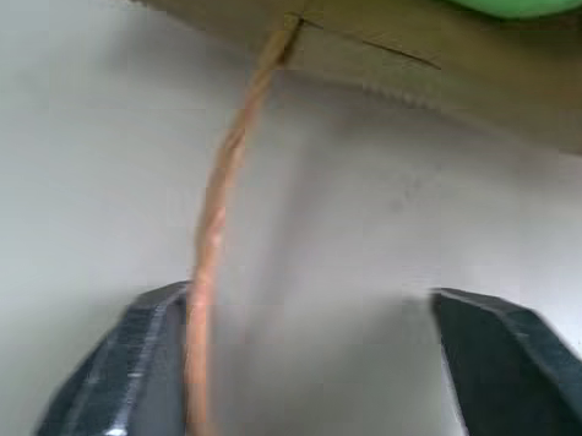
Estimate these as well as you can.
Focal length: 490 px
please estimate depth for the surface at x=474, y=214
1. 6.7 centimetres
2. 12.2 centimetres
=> 2
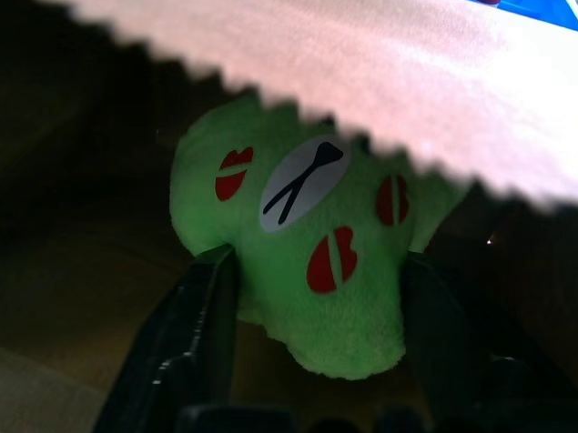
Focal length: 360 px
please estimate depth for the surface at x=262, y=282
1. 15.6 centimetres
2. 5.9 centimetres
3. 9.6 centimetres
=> 3
